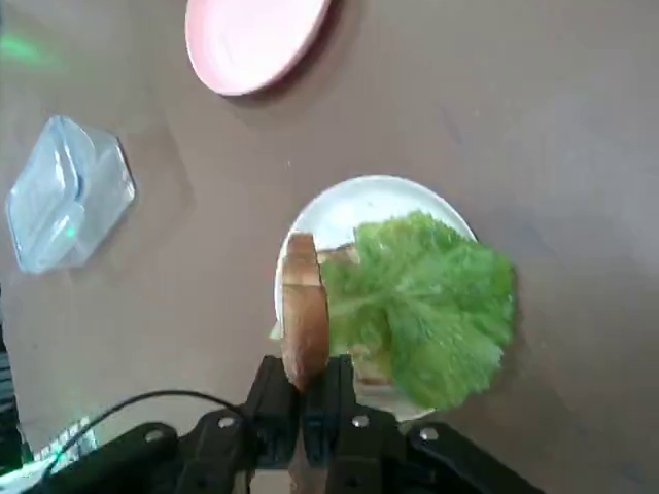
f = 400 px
farther from camera: the white plate @ x=330, y=211 than the lettuce @ x=427, y=303?
Yes
Camera-to-spot at x=130, y=150 range (mm)? Use a full sentence.
The z-distance from the camera to the spot at x=130, y=150 is 549 millimeters.
If you stretched a string from the spot at x=187, y=272 straight to the lettuce @ x=427, y=303, how long would it be (mm)? Use a full sentence.
The 3D distance between the spot at x=187, y=272 and the lettuce @ x=427, y=303 comes to 314 millimeters.
Tell me the distance between the white plate @ x=330, y=211 and the spot at x=18, y=327. Measure in mm. Use a full sentence.
The vector from the white plate @ x=330, y=211 to the spot at x=18, y=327 has a length of 765 millimeters.
